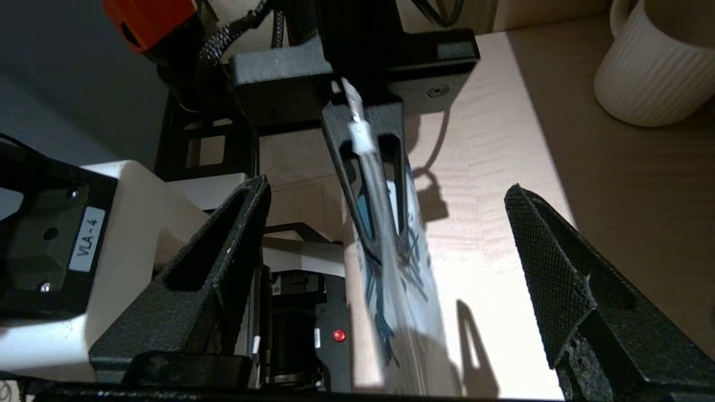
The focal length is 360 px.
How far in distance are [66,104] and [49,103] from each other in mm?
30

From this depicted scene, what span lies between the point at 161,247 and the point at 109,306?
0.091 metres

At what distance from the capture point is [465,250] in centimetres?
31.9

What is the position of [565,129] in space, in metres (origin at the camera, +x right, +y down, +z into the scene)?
(0.203, -0.071, 0.354)

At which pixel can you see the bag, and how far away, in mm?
(390, 263), 143 mm

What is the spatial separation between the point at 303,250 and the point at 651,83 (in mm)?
752

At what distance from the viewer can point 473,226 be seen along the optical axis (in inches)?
12.88

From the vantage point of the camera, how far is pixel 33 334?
7.95 inches

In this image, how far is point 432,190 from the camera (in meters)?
0.349

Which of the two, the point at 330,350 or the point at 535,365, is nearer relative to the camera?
the point at 535,365

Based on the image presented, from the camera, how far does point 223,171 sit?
0.517m

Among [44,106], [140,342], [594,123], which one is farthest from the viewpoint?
[44,106]

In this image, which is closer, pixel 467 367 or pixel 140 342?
pixel 140 342

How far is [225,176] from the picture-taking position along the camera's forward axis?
1.664 feet

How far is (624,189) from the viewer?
1.046 ft

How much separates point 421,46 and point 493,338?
0.762 ft

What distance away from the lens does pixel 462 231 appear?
327 millimetres

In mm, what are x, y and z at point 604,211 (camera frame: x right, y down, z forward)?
(214, 10, 313)
